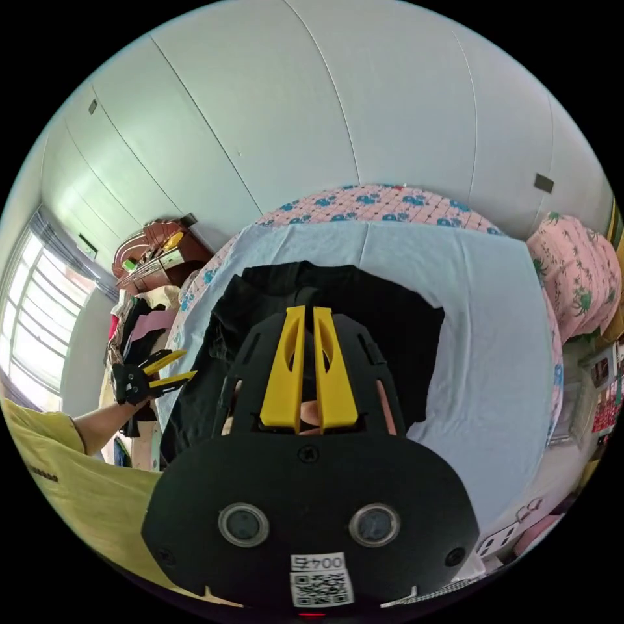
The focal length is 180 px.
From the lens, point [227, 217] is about 121 centimetres away.
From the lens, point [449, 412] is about 31 centimetres away.
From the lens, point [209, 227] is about 132 centimetres away.
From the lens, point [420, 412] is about 33 centimetres away.
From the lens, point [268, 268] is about 68 centimetres away.
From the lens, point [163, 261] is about 142 centimetres away.
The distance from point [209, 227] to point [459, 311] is 176 centimetres.
